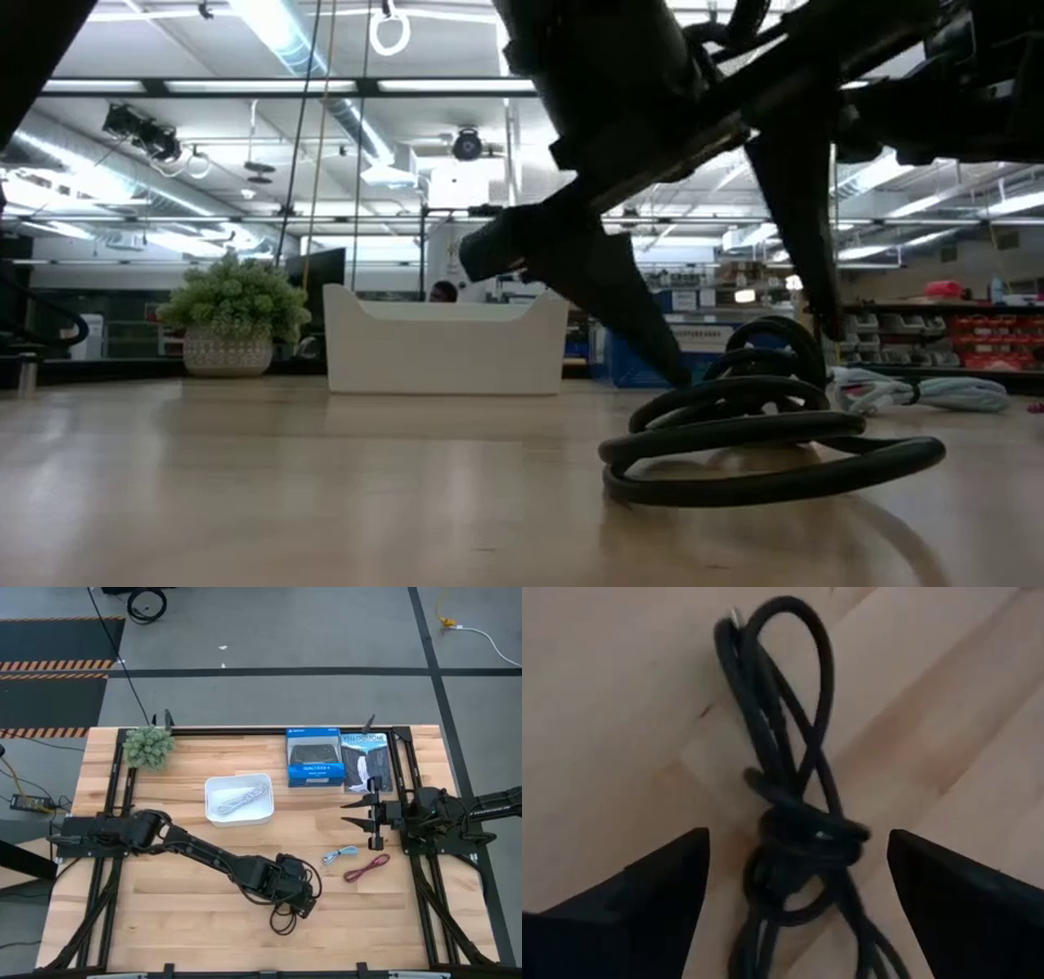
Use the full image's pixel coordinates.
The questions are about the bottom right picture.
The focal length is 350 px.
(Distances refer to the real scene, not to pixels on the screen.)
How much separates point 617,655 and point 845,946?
146 millimetres

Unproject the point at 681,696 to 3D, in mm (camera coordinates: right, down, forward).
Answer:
(-38, -32, 130)

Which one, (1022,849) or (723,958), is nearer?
(723,958)

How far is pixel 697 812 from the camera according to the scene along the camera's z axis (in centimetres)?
13.0

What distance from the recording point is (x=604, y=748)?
0.119 metres

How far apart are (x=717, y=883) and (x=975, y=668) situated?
166mm

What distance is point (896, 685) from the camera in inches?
6.51

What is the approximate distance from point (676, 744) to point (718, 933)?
0.236 ft

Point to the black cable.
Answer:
(795,822)

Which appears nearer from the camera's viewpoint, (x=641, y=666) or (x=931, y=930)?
(x=931, y=930)

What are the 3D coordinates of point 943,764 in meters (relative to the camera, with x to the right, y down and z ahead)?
(0.078, -0.009, 0.174)

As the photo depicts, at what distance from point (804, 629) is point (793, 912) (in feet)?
0.371

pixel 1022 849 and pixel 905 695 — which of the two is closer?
pixel 905 695

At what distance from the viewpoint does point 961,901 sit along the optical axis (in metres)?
0.074

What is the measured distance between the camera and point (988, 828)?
0.184 m

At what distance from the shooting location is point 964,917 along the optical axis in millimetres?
73

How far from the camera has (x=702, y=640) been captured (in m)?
0.133

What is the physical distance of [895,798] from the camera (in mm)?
164
